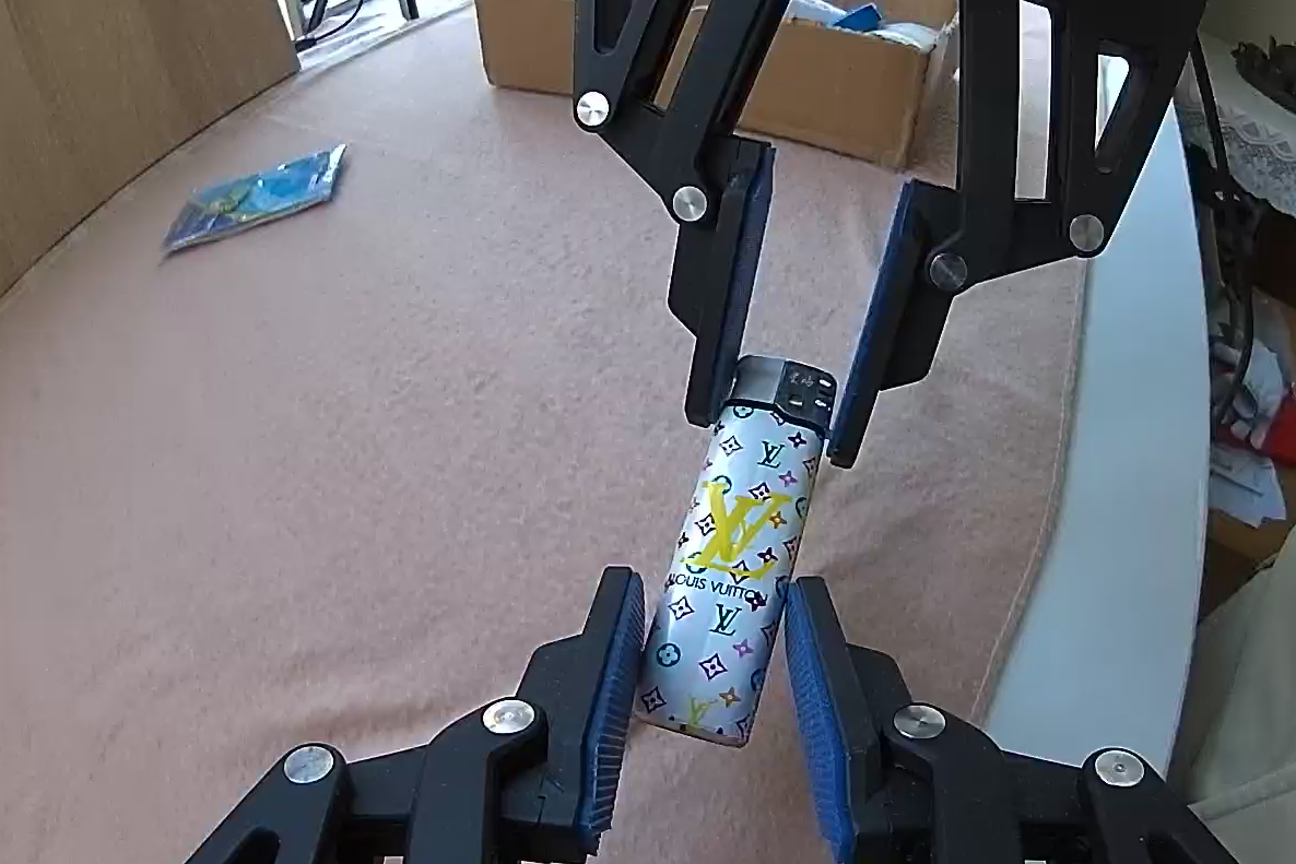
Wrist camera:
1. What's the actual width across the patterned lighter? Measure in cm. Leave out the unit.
2.0
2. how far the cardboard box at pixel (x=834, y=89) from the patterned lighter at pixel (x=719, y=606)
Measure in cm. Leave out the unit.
25.2
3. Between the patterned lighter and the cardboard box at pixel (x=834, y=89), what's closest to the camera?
patterned lighter
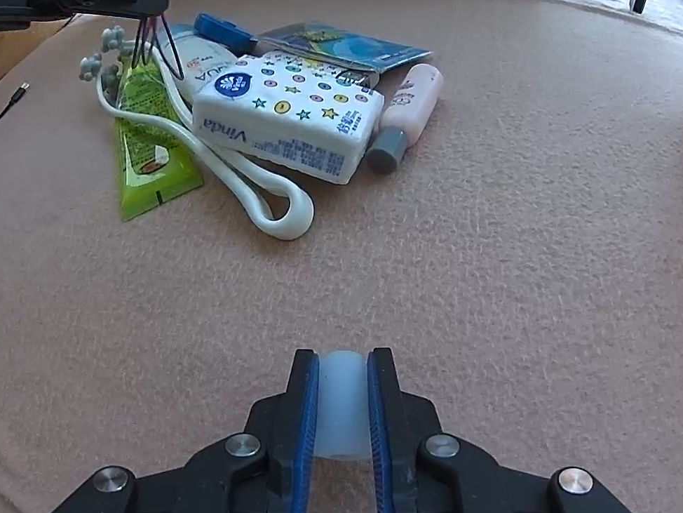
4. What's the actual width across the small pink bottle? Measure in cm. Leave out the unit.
1.9
